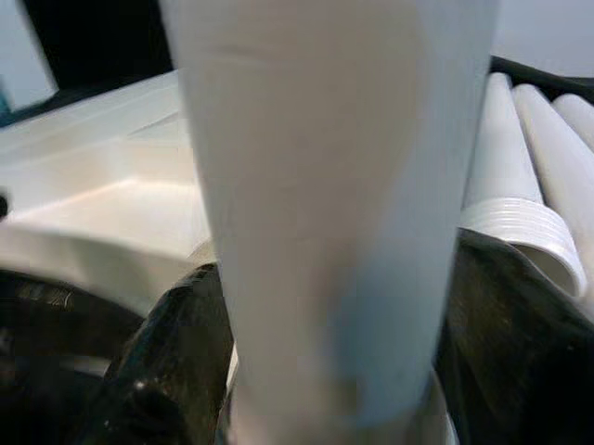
| Euclidean the spot at column 381, row 378–the spot at column 512, row 309 (cm) | 2.4 |
| distance from camera to the spot at column 311, row 421 (cm) | 6.4 |
| the spot at column 512, row 309 distance from lens (cm) | 6.1 |
| the spot at column 219, row 358 z distance from camera (cm) | 7.5 |
| the spot at column 381, row 378 depth estimate (cm) | 6.1 |
| sensor-to-spot at column 168, row 324 distance (cm) | 6.4 |
| estimated 3D distance, the spot at column 311, row 421 to the spot at column 219, row 358 (cm) | 2.2 |
| the spot at column 269, row 364 depth (from camera) (cm) | 6.4 |
